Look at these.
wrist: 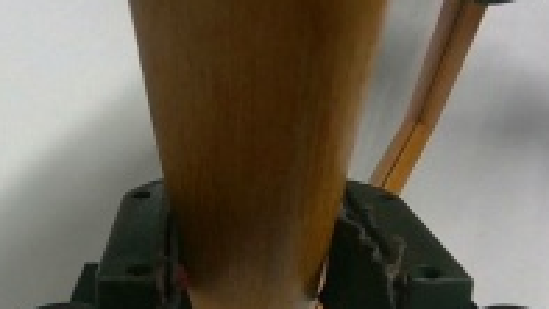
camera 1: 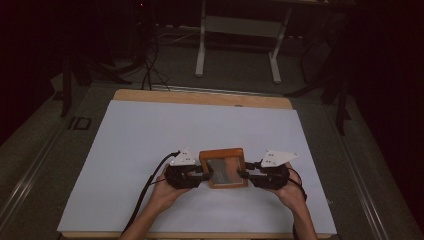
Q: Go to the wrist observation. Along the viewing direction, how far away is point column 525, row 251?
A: 0.239m
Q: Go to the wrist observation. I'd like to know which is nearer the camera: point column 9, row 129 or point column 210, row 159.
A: point column 210, row 159
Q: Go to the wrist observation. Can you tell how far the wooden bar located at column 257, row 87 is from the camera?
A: 0.060m
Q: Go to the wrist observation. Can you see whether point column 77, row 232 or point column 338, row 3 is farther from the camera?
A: point column 77, row 232
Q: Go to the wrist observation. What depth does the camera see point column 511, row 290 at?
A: 0.221m
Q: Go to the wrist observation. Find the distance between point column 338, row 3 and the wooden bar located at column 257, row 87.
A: 0.012m
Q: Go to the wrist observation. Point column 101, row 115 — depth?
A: 0.229m
